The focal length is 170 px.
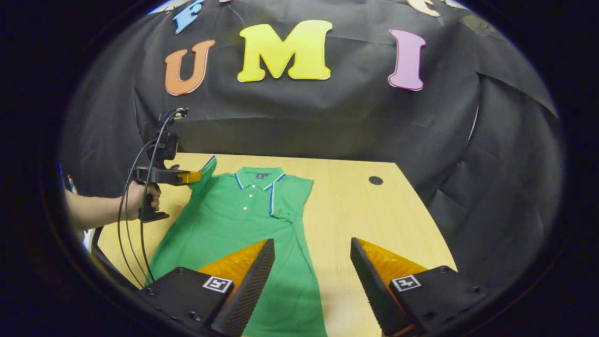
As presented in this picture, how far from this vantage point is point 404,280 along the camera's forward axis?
0.057m

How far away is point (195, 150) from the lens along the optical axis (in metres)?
0.729

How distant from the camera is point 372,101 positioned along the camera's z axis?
0.531 m

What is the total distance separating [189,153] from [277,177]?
0.541 m

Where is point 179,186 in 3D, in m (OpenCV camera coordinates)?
(-0.448, 0.075, 0.507)

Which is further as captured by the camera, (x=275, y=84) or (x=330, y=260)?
(x=275, y=84)

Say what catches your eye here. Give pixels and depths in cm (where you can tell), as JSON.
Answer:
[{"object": "shirt", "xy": [235, 227], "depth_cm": 37.5}, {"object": "raised sleeve", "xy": [206, 171]}]

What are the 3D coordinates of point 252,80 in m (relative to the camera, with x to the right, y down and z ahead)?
(-0.183, -0.370, 0.535)

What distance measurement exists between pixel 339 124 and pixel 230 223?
1.713 ft

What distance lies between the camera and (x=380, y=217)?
40.7cm

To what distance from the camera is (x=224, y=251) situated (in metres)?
0.310

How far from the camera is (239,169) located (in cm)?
62.5

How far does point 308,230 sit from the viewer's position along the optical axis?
381 mm

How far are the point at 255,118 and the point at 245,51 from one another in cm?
32.1

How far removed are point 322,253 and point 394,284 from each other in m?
0.297

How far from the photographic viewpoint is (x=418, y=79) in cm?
43.2

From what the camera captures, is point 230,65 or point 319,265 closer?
point 319,265

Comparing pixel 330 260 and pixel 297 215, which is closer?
pixel 330 260
